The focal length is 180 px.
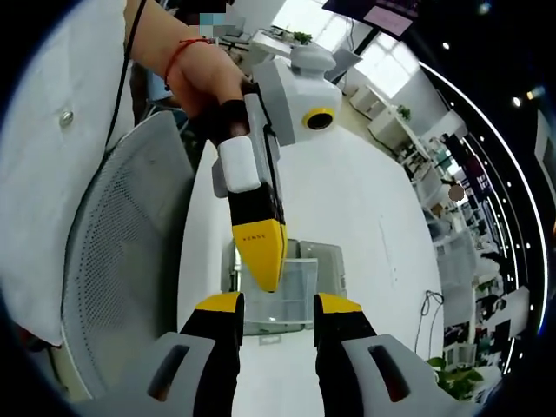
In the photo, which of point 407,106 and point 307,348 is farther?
point 407,106

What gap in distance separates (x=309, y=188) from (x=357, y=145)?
499 millimetres

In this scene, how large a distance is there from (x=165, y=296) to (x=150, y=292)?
37 mm

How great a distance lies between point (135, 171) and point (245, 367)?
340mm

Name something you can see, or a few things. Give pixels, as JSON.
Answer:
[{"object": "white mesh chair", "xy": [113, 261]}, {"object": "short clear divider", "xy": [294, 282]}]

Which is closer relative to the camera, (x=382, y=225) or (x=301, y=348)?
(x=301, y=348)

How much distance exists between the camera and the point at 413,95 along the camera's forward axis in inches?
131.40

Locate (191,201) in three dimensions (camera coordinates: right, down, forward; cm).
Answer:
(-16.2, -2.1, 31.5)

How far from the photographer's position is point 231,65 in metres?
0.12

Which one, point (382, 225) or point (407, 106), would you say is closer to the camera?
point (382, 225)

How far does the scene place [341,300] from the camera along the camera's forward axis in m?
0.09

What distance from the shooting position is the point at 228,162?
10.2 cm

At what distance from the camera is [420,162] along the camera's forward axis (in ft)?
9.83

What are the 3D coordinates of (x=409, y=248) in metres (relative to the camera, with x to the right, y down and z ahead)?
(0.541, 0.148, 0.608)

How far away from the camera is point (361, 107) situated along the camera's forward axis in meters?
3.74

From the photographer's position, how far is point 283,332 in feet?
0.79

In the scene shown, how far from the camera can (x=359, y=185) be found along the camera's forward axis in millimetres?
604

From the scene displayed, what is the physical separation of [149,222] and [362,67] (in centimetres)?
529.5
